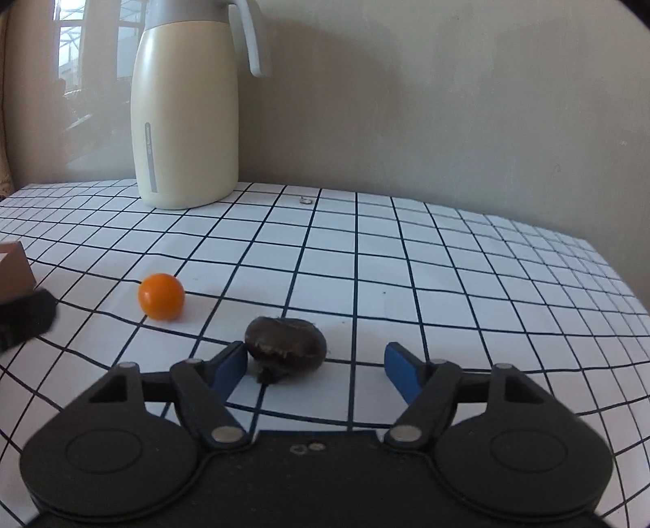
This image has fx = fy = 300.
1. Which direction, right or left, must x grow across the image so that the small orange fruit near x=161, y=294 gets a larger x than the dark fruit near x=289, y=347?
Left
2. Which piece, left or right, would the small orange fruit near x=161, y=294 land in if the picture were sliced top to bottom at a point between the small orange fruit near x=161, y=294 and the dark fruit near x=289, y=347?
Left
